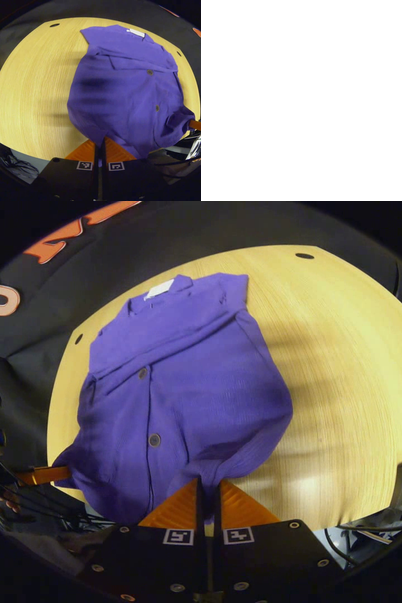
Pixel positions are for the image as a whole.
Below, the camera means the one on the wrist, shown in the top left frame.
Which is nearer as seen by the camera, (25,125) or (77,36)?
(25,125)

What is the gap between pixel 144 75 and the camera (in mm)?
240

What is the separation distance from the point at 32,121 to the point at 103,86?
0.233 meters

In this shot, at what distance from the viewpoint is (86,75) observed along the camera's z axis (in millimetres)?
224

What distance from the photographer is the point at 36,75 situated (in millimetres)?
220

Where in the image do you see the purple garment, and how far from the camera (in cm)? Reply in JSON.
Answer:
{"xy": [125, 92], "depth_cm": 22.2}

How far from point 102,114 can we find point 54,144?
167mm

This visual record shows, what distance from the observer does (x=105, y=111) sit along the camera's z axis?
204 millimetres

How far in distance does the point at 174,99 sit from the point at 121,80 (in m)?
0.223

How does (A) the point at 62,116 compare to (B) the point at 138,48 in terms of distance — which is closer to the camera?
(A) the point at 62,116

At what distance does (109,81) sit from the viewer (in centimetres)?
22.3

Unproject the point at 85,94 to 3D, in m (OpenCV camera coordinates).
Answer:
(-0.035, -0.015, 0.209)

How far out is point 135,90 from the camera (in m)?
0.227

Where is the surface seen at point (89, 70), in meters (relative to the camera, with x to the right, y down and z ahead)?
(-0.030, -0.092, 0.228)

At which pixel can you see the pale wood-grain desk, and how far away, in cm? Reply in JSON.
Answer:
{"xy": [33, 92], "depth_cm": 21.1}

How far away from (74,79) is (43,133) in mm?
190

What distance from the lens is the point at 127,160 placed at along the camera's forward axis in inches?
2.82

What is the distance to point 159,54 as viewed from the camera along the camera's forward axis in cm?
28.1
